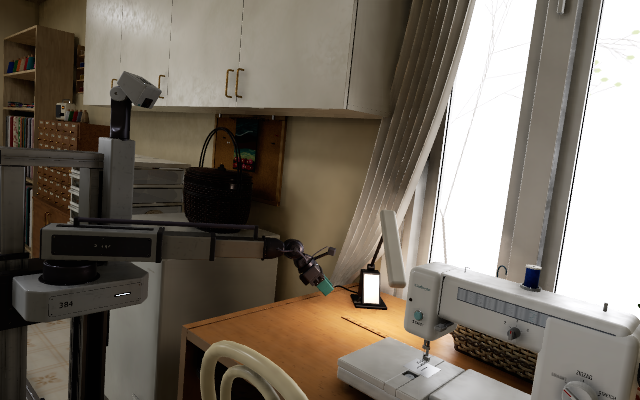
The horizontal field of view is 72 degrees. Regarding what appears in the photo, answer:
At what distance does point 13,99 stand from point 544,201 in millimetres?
5324

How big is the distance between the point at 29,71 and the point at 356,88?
3.780 meters

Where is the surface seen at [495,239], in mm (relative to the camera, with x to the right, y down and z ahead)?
(1255, 282, 3149)

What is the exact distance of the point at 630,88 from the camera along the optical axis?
2.588m

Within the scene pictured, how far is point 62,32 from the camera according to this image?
3.941 m

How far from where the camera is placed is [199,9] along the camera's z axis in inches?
80.15

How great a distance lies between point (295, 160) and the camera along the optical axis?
2.092 m

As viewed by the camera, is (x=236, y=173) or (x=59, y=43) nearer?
(x=236, y=173)

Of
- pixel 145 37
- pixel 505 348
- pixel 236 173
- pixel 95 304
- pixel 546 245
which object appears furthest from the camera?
pixel 145 37

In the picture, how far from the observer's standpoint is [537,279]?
2.813 feet

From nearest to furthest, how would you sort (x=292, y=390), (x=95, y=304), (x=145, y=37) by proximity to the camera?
(x=292, y=390)
(x=95, y=304)
(x=145, y=37)

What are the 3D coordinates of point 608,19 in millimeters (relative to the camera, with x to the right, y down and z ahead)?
(1740, -1089, 2656)

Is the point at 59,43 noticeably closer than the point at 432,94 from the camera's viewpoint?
No

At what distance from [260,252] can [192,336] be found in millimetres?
348

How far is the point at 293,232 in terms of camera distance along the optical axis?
6.926 ft

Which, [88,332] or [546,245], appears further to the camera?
[88,332]

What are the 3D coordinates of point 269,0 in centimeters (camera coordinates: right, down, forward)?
(-19.5, -76.9, 169.7)

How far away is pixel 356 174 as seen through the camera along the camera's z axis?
6.040 feet

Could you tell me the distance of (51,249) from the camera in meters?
1.266

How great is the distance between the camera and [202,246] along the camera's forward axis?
1.385 m

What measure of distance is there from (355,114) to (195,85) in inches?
33.92

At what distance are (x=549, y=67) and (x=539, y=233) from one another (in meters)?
0.515

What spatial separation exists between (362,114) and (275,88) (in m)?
0.351
